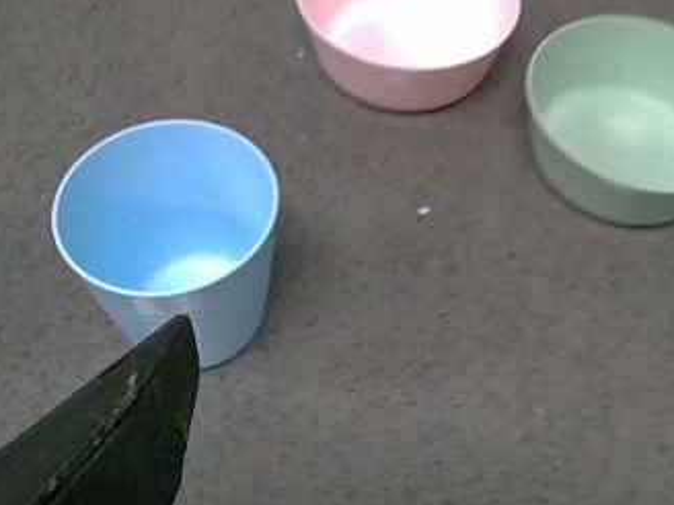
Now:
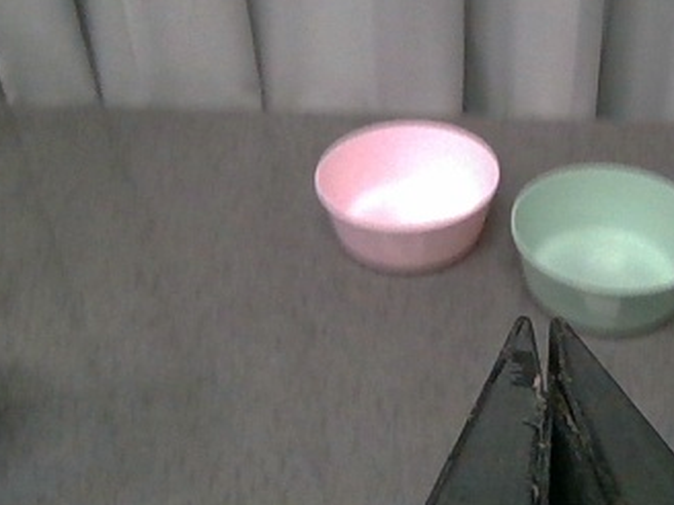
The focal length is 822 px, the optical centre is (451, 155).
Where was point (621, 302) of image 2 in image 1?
[639, 196]
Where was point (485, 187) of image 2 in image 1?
[502, 27]
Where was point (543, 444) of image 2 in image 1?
on the gripper
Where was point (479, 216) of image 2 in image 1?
[489, 58]
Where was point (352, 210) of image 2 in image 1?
[336, 29]
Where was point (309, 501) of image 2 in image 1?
[251, 385]
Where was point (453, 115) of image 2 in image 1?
out of view
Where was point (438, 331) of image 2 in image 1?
[422, 191]
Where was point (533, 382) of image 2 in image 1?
on the gripper
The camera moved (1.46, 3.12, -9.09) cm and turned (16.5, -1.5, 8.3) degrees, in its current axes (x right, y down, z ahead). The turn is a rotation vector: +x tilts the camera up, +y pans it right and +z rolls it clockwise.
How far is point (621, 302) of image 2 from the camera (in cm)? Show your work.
Same point in image 1: (639, 196)
Lens distortion: small
With the camera's turn undone = (639, 196) rotated by (-16.5, 1.5, -8.3) degrees = (695, 412)
Parallax in y = 412 − 302 = 110 px
Pixels from centre = 412 − 155 = 257 px
Depth = (focal length × move down − pixels from centre × move ahead) / parallax = (822 × 3.12 − 257 × (-9.09)) / 110 = (2564.64 − (-2336.13)) / 110 = 4900.77 / 110 = 44.6 cm
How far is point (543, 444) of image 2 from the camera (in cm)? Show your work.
Same point in image 1: it moves with the camera, so can't triangulate
Estimated depth ≈ 7.9 cm
